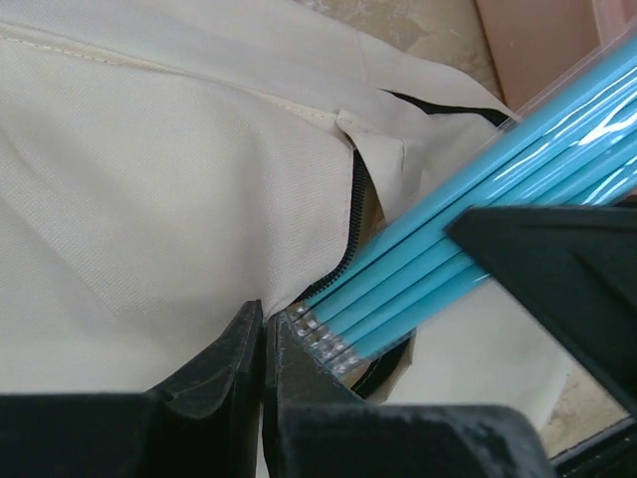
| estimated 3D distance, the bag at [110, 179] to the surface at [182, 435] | 14.9 cm |
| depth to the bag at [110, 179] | 16.6 cm |
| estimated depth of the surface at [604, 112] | 14.0 cm |
